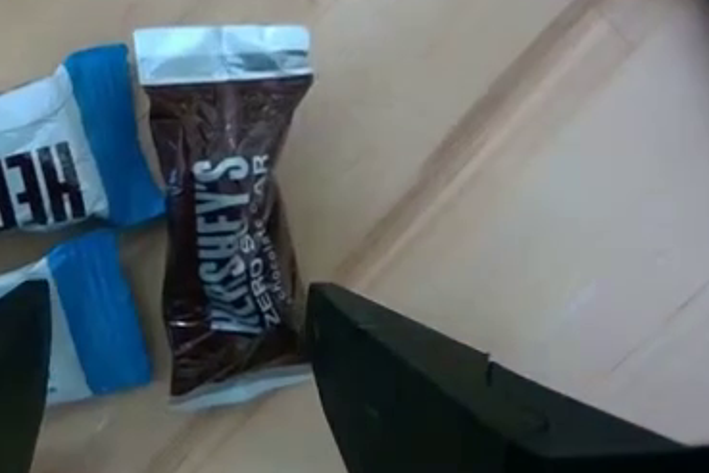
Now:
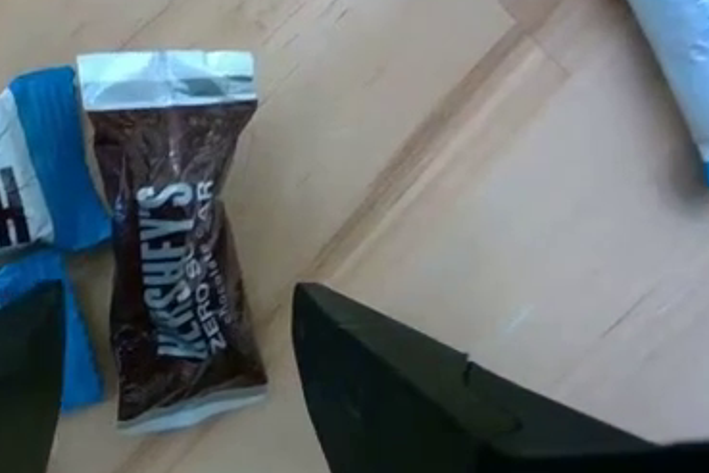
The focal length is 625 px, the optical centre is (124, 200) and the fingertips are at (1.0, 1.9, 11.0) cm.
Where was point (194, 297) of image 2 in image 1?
[248, 271]
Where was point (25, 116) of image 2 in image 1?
[80, 92]
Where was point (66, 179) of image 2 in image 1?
[119, 155]
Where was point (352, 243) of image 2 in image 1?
[405, 222]
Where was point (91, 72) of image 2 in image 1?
[147, 46]
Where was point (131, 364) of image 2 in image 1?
[184, 339]
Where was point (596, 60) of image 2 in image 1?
[664, 32]
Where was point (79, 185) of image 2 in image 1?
[132, 161]
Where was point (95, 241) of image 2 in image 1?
[148, 216]
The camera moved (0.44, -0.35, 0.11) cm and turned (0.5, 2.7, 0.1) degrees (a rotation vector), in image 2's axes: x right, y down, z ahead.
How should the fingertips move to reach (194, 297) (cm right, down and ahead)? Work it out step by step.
Match in image 1: (248, 271)
Lens distortion: small
With the camera's turn undone = (248, 271) rotated by (-0.5, -2.7, -0.1) degrees = (218, 276)
Shift in x = 218 - 194 = 24 px
Pixels from centre = 218 - 124 = 94 px
Depth = (focal length * move right - pixels from centre * move ahead) / shift = (625 * 0.44 - 94 * 0.11) / 24 = (275 - 10.34) / 24 = 264.66 / 24 = 11.0 cm
Right of the camera = (x - centre x) * depth / focal length = (194 - 124) * 11.0 / 625 = 1.2 cm
Down from the camera = (y - centre y) * depth / focal length = (297 - 200) * 11.0 / 625 = 1.7 cm
From the fingertips = (right, down, depth) - fingertips = (1.2, 1.7, 11.0) - (1.0, 1.9, 11.0) = (0.2, -0.2, 0.0) cm
Between the fingers? yes
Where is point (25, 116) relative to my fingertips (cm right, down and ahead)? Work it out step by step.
Match in image 1: (80, 92)
Lens distortion: small
With the camera's turn undone = (80, 92) rotated by (-0.5, -2.7, -0.1) degrees = (50, 97)
Shift in x = 50 - 25 = 25 px
Pixels from centre = 50 - 124 = -74 px
Depth = (focal length * move right - pixels from centre * move ahead) / shift = (625 * 0.44 - (-74) * 0.11) / 25 = (275 - (-8.14)) / 25 = 283.14 / 25 = 11.3 cm
Right of the camera = (x - centre x) * depth / focal length = (25 - 124) * 11.3 / 625 = -1.8 cm
Down from the camera = (y - centre y) * depth / focal length = (116 - 200) * 11.3 / 625 = -1.5 cm
From the fingertips = (right, down, depth) - fingertips = (-1.8, -1.5, 11.3) - (1.0, 1.9, 11.0) = (-2.8, -3.4, 0.3) cm
Between the fingers? no
